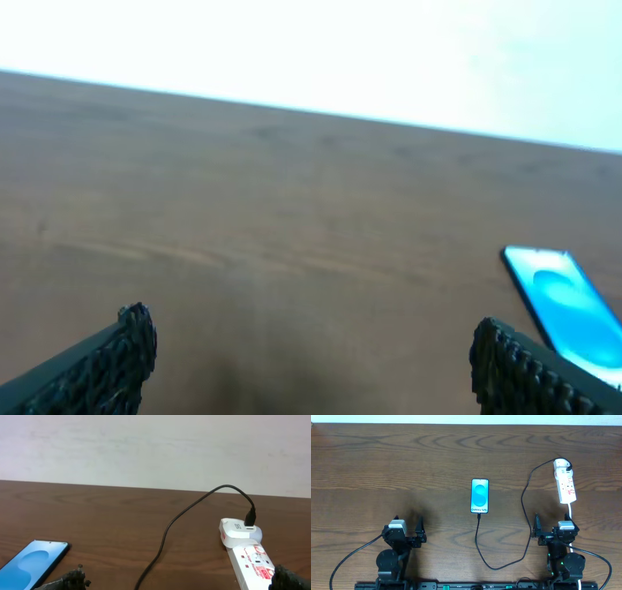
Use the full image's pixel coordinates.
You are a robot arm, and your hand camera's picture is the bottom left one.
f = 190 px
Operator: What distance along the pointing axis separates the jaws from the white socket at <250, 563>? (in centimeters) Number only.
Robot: 17.6
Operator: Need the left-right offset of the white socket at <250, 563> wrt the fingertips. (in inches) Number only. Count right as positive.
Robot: 4.9
